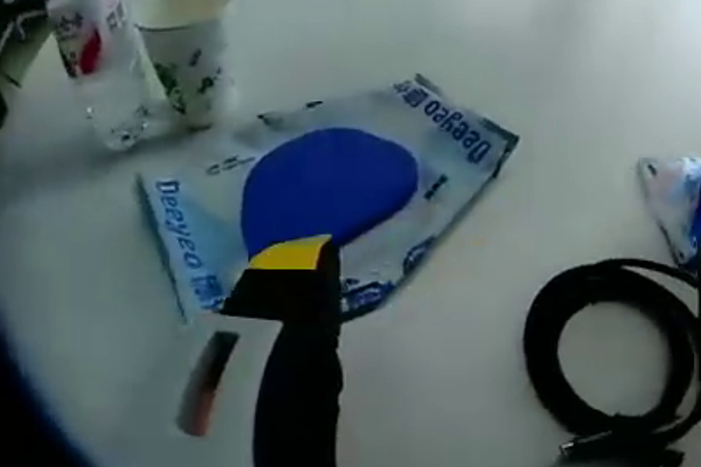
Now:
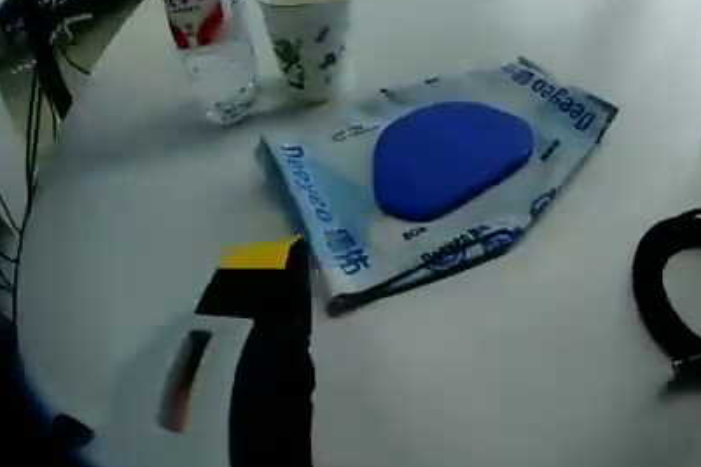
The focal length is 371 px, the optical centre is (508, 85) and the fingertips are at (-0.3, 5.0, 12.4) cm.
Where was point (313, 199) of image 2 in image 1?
[183, 242]
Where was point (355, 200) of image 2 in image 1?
[224, 243]
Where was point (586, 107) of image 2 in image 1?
[481, 135]
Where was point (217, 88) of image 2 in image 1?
[107, 114]
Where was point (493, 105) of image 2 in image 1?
[377, 133]
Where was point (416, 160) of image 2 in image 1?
[289, 197]
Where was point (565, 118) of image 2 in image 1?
[457, 147]
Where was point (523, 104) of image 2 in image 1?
[412, 130]
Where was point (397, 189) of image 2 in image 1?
[263, 234]
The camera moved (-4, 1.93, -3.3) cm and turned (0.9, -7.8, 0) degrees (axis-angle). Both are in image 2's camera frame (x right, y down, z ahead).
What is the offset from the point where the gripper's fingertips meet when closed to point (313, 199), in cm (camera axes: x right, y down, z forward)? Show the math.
Match in image 1: (183, 242)
Lens distortion: too large to triangulate
Estimated depth ≈ 16.7 cm
Right of the camera ≈ -10.1 cm
Down from the camera ≈ 5.9 cm
From the fingertips = (right, down, depth) - fingertips = (-10.1, 5.9, 16.7) - (-0.3, 5.0, 12.4) = (-9.8, 0.9, 4.3) cm
Would closing now pinch that exact spot? no
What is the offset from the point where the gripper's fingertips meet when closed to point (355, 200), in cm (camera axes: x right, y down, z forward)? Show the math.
Match in image 1: (224, 243)
Lens distortion: too large to triangulate
Estimated depth ≈ 18.1 cm
Right of the camera ≈ -8.2 cm
Down from the camera ≈ 6.2 cm
From the fingertips = (right, down, depth) - fingertips = (-8.2, 6.2, 18.1) - (-0.3, 5.0, 12.4) = (-7.9, 1.2, 5.7) cm
Would closing now pinch that exact spot? no
